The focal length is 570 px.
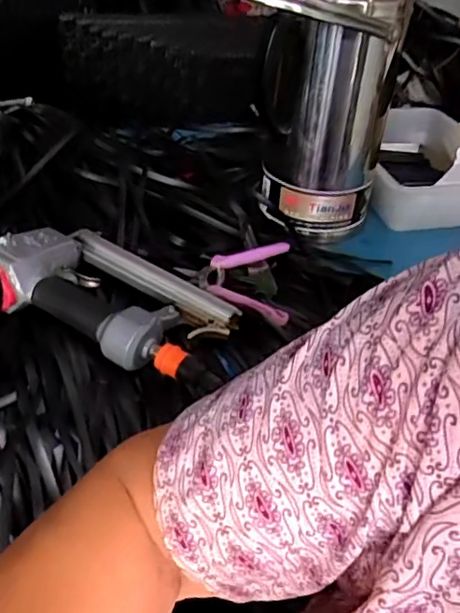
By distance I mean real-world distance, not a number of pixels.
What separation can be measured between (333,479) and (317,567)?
0.06m

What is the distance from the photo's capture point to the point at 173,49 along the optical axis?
38.84 inches

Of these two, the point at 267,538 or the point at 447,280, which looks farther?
the point at 267,538

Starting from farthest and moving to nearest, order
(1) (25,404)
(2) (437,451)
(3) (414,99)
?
(3) (414,99), (1) (25,404), (2) (437,451)

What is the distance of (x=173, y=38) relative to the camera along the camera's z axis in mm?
1007

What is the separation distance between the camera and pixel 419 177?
84.0cm

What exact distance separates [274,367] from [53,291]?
13.80 inches

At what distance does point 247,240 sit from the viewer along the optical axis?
722 mm

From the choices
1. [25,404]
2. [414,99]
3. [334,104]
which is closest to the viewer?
[25,404]

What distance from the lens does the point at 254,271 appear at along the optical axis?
2.239ft

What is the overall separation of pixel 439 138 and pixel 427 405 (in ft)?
2.73

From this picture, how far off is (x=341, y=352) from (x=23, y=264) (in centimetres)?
41.1

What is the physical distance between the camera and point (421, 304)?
0.21 m

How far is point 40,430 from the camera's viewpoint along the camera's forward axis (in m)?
0.49

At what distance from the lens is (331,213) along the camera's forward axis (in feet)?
2.40

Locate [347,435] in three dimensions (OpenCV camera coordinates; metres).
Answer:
(0.045, 0.049, 0.221)

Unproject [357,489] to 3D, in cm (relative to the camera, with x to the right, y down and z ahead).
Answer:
(4.9, 7.0, 22.4)

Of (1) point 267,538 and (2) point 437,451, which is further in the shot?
(1) point 267,538

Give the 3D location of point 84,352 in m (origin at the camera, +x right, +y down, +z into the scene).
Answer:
(-0.136, 0.043, 0.544)

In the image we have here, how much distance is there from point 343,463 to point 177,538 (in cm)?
9.8

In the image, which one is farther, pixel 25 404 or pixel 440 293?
pixel 25 404

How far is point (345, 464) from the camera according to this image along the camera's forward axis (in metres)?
0.22

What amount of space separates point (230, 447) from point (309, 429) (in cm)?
4.3
